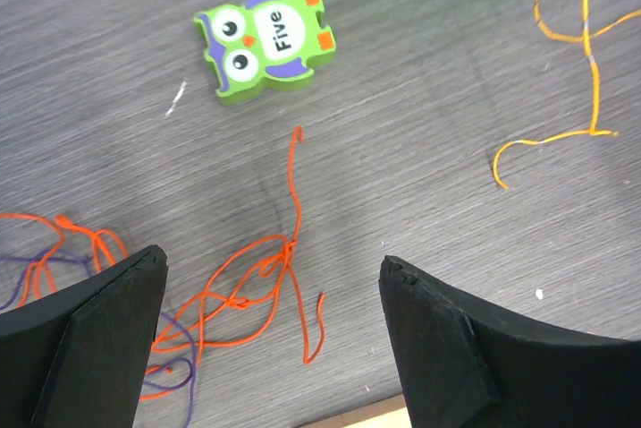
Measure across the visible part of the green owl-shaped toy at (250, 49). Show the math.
Physical size ~ 6.8 cm
Edges: (208, 61), (329, 28)
Apparent size = sqrt((329 - 208)**2 + (61 - 28)**2) = 125 px
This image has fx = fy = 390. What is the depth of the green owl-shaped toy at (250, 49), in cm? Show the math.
Depth = focal length * physical size / apparent size = 390 * 6.8 / 125 = 21.2 cm
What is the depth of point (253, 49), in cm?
20.7
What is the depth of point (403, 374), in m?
0.12
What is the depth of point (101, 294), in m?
0.10
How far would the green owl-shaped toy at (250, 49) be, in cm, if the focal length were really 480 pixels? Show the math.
Depth = focal length * physical size / apparent size = 480 * 6.8 / 125 = 26.1 cm
